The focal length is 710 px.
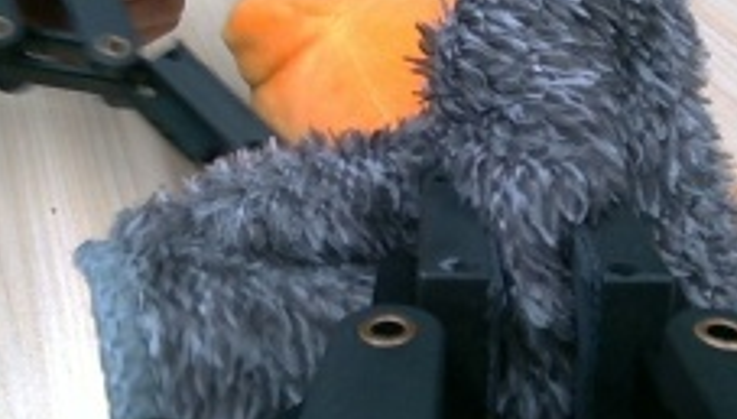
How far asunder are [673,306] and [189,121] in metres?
0.112

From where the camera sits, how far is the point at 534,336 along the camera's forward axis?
81 mm

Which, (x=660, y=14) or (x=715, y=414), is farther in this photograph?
(x=660, y=14)

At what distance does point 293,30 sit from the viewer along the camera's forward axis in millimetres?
148

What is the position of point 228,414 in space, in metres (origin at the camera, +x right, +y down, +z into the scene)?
(-0.017, 0.025, 0.090)

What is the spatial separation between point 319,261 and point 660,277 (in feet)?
0.144

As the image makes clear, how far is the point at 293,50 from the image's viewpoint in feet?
0.478

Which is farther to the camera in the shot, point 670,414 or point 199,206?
point 199,206

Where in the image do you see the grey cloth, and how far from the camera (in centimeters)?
(537, 180), 8.4 centimeters

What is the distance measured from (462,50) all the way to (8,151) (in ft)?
0.814

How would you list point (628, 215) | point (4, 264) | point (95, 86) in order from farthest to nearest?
point (4, 264)
point (95, 86)
point (628, 215)

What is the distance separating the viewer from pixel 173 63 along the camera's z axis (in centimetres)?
15.1

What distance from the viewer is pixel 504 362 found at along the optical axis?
3.25 inches

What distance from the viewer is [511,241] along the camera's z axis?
83 mm

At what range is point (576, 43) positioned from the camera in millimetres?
87

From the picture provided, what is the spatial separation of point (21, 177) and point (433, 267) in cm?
24.4

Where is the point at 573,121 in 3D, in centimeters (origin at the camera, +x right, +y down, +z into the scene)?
(2.6, -1.1, 8.6)

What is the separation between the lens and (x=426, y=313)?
0.075 metres
